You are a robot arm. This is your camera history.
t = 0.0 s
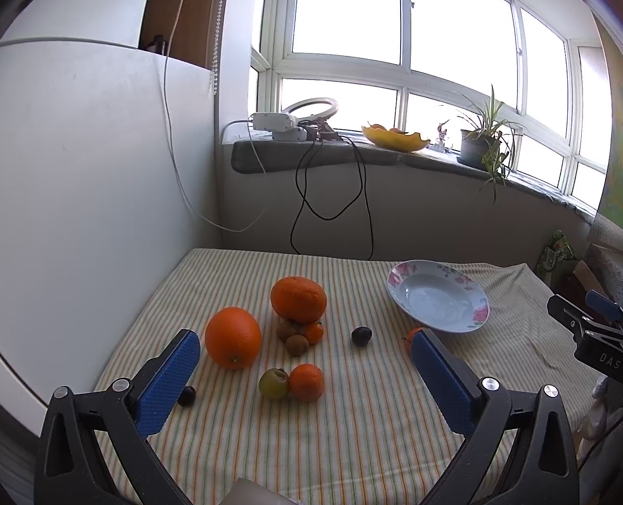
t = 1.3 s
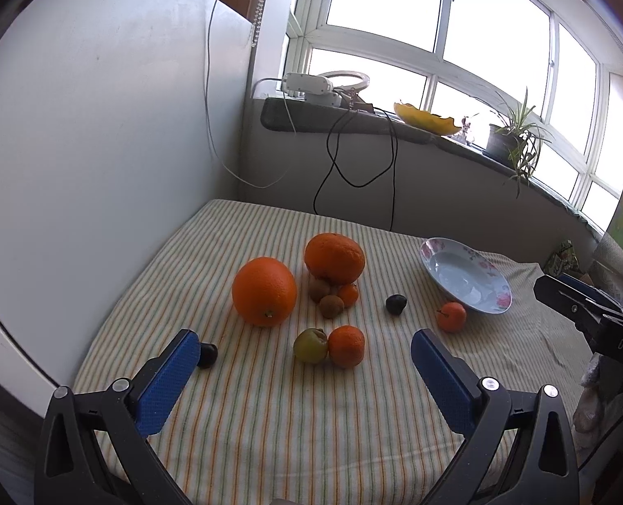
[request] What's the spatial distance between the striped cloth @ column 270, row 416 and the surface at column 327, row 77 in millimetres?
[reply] 1161mm
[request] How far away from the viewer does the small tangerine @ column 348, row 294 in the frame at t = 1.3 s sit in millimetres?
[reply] 287mm
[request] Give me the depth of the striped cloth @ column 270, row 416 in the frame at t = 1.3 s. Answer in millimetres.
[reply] 169mm
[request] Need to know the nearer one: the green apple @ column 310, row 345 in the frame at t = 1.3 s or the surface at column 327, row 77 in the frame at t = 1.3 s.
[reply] The green apple @ column 310, row 345 in the frame at t = 1.3 s
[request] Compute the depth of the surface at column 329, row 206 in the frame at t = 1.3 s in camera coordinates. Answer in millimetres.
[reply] 662mm
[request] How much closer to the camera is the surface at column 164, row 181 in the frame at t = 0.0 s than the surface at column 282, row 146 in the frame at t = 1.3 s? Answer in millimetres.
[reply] 207mm
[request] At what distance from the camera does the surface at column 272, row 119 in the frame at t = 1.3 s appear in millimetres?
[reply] 541mm
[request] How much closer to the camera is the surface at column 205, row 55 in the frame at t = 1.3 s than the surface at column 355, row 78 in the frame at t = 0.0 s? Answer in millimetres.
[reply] 791mm
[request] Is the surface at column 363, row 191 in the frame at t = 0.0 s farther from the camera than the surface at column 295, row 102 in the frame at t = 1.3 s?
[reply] Yes
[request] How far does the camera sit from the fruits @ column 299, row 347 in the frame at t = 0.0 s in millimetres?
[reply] 281mm
